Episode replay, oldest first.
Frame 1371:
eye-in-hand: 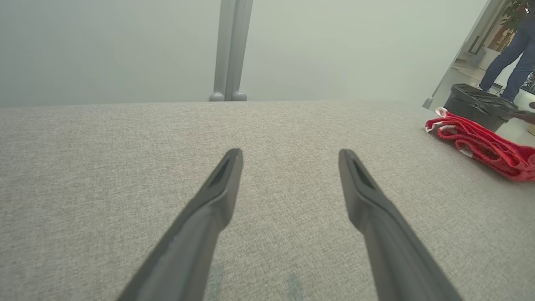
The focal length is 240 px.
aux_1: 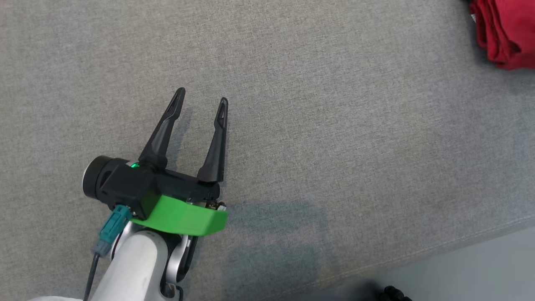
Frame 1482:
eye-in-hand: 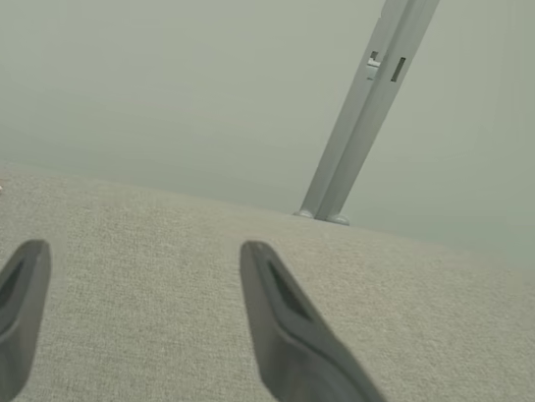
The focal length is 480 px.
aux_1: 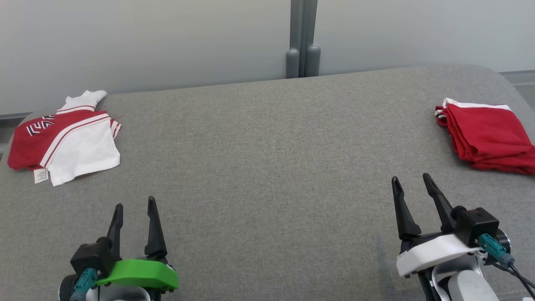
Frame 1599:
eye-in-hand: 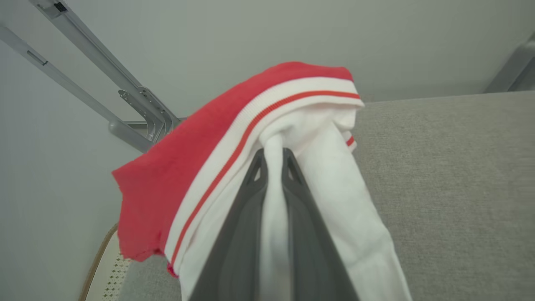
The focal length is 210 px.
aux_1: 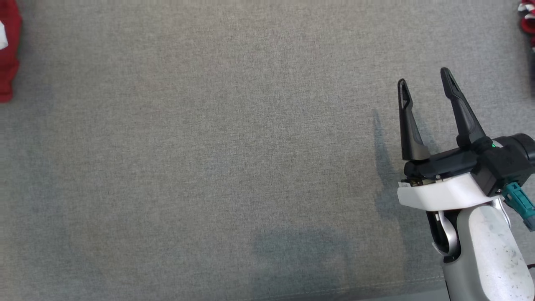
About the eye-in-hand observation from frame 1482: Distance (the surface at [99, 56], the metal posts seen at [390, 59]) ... 415 millimetres
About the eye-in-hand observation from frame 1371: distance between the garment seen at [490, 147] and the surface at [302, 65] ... 512 millimetres
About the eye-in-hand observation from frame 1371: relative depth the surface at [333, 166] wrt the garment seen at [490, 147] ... -61 millimetres
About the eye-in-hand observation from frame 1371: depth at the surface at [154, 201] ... 173 millimetres
